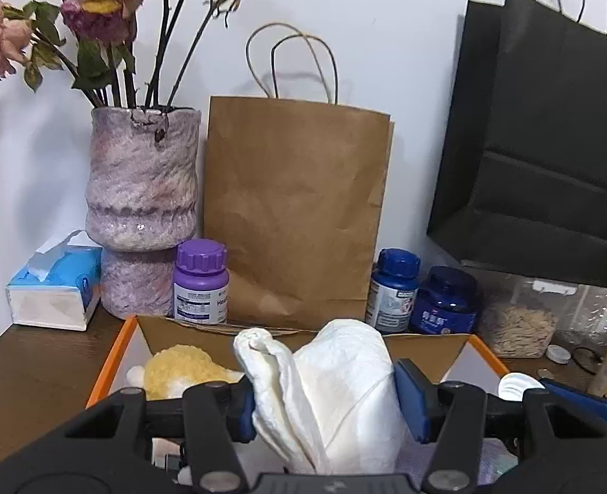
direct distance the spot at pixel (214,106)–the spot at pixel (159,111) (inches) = 3
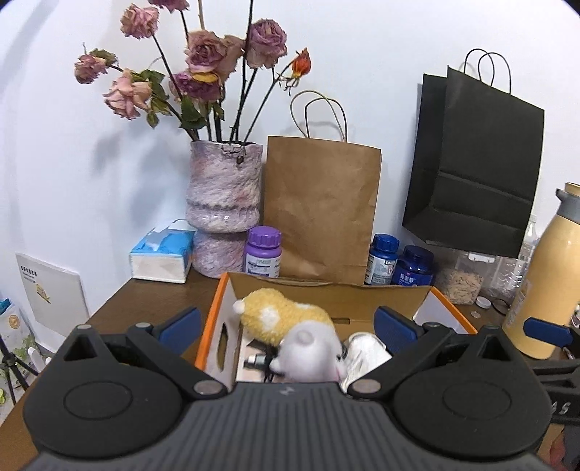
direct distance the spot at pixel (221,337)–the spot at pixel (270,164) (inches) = 12
